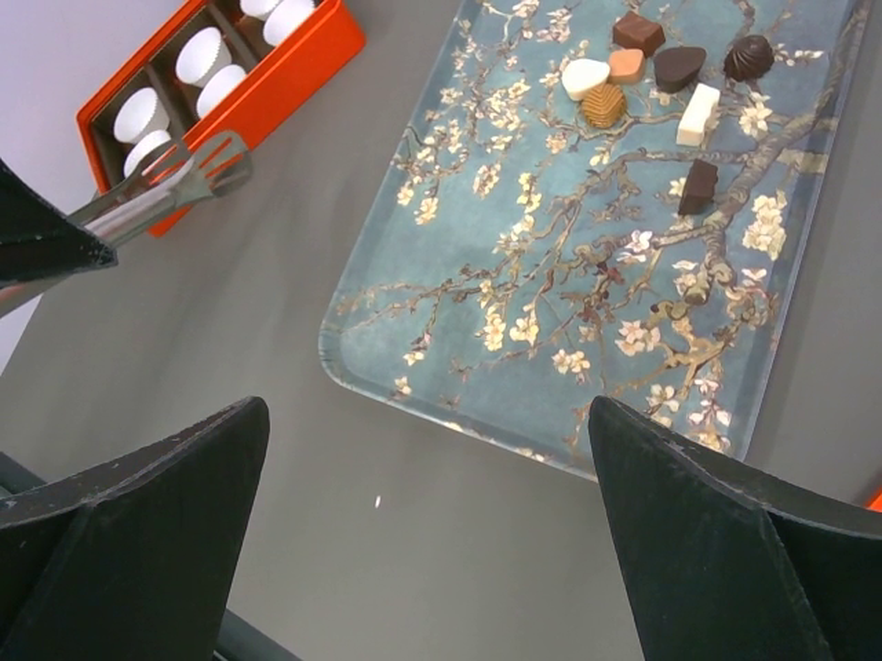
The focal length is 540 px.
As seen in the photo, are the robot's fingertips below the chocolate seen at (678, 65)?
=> Yes.
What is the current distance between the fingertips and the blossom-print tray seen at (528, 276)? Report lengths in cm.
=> 25.5 cm from the fingertips.
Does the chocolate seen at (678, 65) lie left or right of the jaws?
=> Should be right.
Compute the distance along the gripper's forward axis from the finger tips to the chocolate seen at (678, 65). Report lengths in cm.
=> I'd say 30.4 cm.
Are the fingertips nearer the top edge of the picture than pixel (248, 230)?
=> No.
